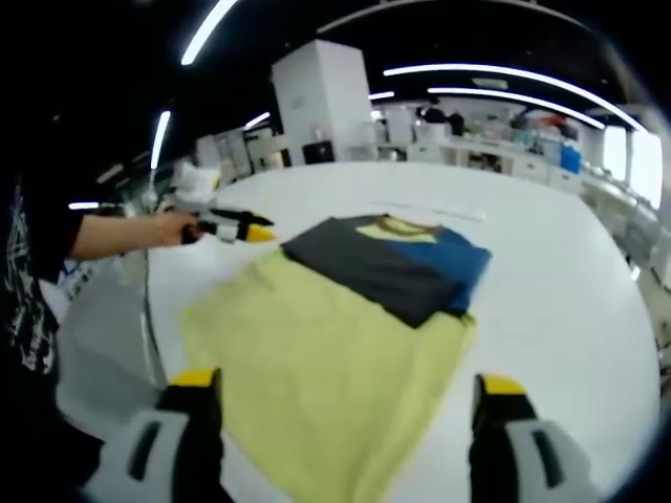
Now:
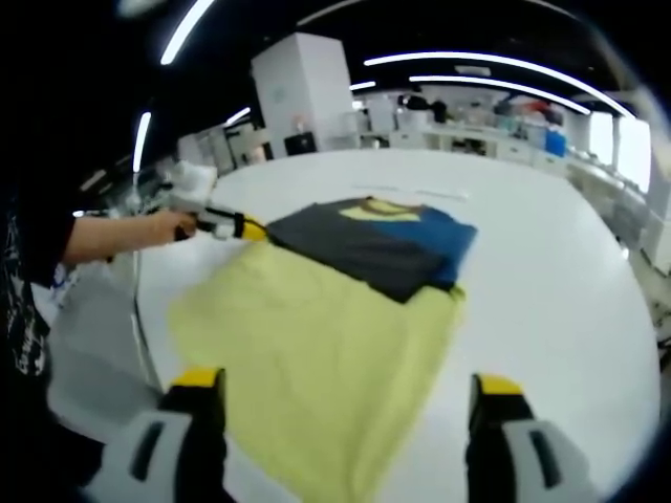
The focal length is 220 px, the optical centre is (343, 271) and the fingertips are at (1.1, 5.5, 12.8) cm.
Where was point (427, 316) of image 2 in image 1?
[438, 343]
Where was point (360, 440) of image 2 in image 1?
[364, 458]
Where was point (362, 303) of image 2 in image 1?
[375, 325]
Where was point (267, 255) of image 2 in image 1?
[281, 268]
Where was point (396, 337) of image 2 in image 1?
[407, 362]
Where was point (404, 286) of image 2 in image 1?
[418, 311]
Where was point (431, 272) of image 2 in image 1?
[445, 298]
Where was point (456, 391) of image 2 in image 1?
[460, 417]
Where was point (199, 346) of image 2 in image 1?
[208, 353]
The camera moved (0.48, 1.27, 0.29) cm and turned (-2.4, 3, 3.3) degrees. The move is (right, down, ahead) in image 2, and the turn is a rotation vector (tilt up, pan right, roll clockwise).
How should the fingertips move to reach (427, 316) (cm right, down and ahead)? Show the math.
Match in image 1: (438, 343)
Lens distortion: too large to triangulate
Depth: about 19.9 cm
Right of the camera: about 8.1 cm
Down from the camera: about 4.4 cm
From the fingertips = (right, down, depth) - fingertips = (8.1, 4.4, 19.9) - (1.1, 5.5, 12.8) = (7.0, -1.1, 7.1) cm
Would the fingertips close on that exact spot? no
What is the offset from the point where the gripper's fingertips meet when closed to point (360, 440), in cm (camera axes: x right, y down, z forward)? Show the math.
Match in image 1: (364, 458)
Lens distortion: too large to triangulate
Depth: about 12.3 cm
Right of the camera: about 1.2 cm
Down from the camera: about 12.0 cm
From the fingertips = (right, down, depth) - fingertips = (1.2, 12.0, 12.3) - (1.1, 5.5, 12.8) = (0.1, 6.5, -0.5) cm
Would the fingertips close on that exact spot? no
